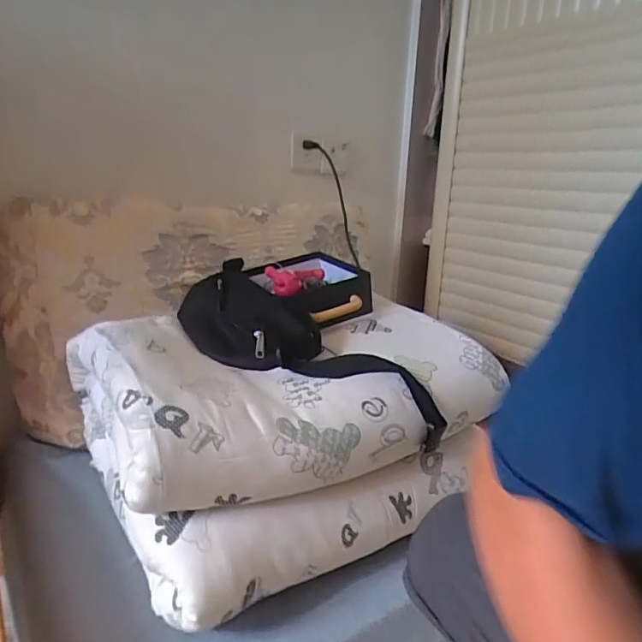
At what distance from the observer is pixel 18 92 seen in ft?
2.911

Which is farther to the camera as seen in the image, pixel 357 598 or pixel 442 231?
pixel 442 231

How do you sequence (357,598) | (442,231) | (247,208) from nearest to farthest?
(357,598) < (247,208) < (442,231)

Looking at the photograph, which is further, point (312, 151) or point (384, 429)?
point (312, 151)

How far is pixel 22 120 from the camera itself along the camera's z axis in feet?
3.145

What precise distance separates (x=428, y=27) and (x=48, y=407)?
112.7 centimetres

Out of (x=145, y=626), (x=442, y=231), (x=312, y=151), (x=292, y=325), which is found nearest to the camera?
(x=145, y=626)

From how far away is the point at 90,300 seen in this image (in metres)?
0.820

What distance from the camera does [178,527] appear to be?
1.753 feet

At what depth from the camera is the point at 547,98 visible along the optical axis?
1.091 meters

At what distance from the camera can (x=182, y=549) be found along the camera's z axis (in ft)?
1.703

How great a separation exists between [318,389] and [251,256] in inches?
16.13

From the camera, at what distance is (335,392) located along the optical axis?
0.648m

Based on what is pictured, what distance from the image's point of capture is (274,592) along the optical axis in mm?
586

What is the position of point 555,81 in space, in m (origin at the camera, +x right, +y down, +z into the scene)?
(0.504, -0.514, 1.064)

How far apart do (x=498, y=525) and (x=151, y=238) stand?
73.2 centimetres

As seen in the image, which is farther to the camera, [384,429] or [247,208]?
[247,208]

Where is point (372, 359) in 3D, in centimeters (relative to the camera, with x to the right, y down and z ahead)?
(7.1, 5.4, 68.3)

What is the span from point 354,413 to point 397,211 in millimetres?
808

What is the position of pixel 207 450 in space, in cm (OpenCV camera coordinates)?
(-11.8, 13.5, 51.7)

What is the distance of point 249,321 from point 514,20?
2.688 feet

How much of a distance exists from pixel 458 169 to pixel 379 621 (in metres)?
0.982

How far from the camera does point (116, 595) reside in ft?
1.956
